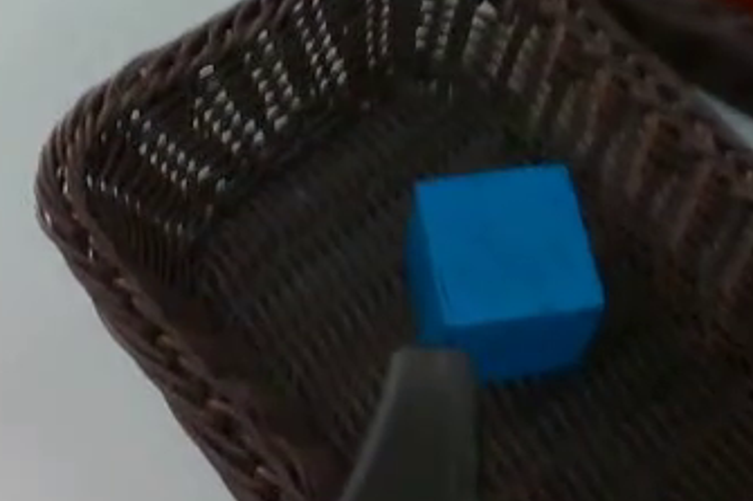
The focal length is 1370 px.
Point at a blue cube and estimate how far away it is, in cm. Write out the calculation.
Location: (504, 281)
Endpoints: (490, 173), (519, 376)
Apparent size = √((519 − 490)² + (376 − 173)²) = 205 px
Physical size ≈ 6.6 cm
Distance = focal length × physical size ÷ apparent size = 1370 × 6.6 ÷ 205 = 44.1 cm
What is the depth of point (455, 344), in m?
0.408
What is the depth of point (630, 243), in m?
0.472
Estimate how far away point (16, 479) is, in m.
0.439
